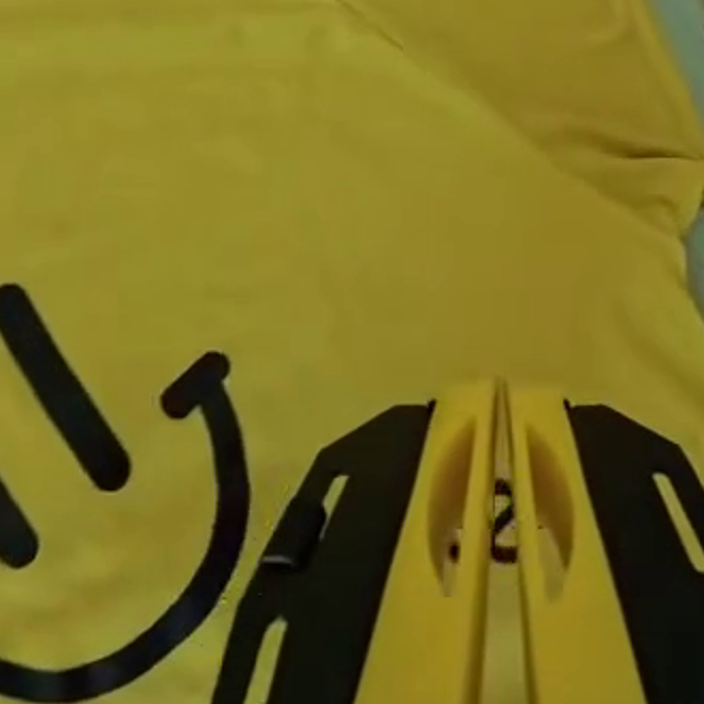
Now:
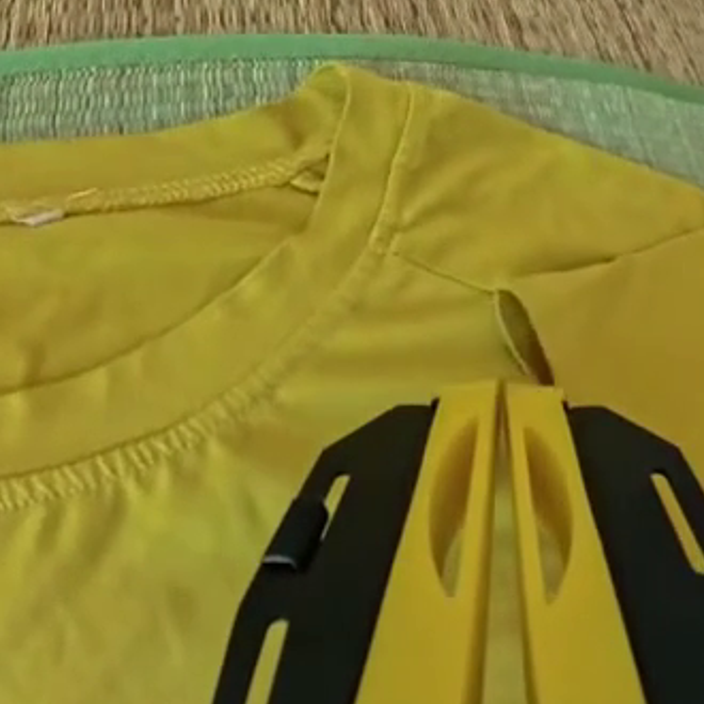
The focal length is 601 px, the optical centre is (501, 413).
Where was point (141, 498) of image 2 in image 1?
out of view
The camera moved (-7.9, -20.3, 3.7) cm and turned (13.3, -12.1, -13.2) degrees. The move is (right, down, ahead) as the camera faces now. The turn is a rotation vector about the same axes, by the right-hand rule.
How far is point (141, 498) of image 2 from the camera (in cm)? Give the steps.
Same point in image 1: out of view, so can't triangulate
Estimated depth ~ 21.1 cm
